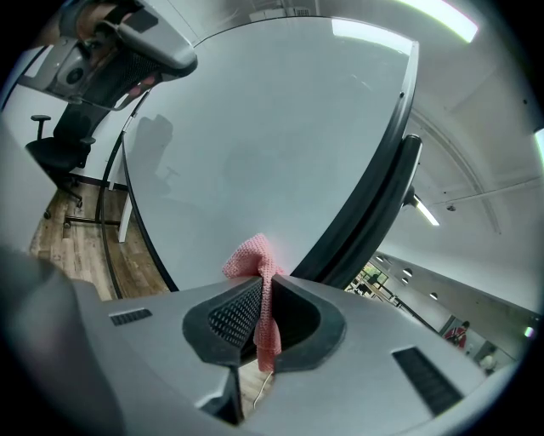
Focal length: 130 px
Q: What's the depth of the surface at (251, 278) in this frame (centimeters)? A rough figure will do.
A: Around 10 centimeters.
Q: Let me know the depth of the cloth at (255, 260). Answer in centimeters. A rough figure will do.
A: About 11 centimeters from the camera.
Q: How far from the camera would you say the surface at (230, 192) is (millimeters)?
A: Depth: 143 millimeters.
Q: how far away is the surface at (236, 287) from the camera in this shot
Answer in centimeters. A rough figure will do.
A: Around 8 centimeters.
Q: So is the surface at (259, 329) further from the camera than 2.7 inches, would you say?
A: Yes.
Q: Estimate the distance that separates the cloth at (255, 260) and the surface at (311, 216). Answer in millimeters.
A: It comes to 64 millimeters.
